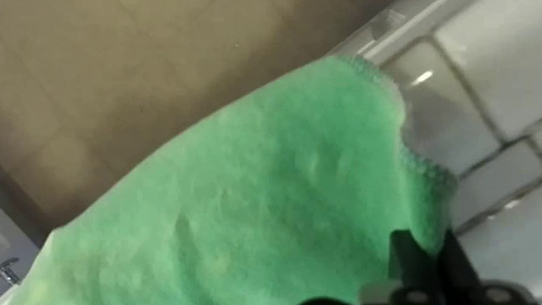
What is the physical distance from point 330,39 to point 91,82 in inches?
18.43

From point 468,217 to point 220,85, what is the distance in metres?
0.996

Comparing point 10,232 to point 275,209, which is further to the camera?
point 10,232

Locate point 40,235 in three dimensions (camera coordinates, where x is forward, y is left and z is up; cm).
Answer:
(122.8, 45.3, -16.6)

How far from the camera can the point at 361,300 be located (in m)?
0.133

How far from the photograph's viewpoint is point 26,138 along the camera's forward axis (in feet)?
4.126

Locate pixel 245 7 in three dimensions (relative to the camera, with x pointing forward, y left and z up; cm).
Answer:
(112.4, 4.4, 26.2)

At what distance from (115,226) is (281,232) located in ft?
0.194

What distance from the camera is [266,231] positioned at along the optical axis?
178mm

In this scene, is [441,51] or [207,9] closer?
[441,51]

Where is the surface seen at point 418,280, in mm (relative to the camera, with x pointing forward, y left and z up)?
(131, -33, -29)

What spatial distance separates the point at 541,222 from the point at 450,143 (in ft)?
0.134

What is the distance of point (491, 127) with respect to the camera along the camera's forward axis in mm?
188

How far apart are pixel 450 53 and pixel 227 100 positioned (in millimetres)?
996

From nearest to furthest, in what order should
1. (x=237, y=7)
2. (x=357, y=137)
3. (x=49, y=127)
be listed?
1. (x=357, y=137)
2. (x=237, y=7)
3. (x=49, y=127)

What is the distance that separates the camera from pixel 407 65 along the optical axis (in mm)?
192

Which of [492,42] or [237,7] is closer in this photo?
[492,42]

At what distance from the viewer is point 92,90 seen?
121.2 centimetres

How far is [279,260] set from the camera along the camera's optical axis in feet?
0.577

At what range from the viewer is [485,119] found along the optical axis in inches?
7.37

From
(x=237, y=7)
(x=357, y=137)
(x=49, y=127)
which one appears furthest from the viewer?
(x=49, y=127)

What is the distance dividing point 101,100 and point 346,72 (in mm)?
1095

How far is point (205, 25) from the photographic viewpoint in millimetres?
1145
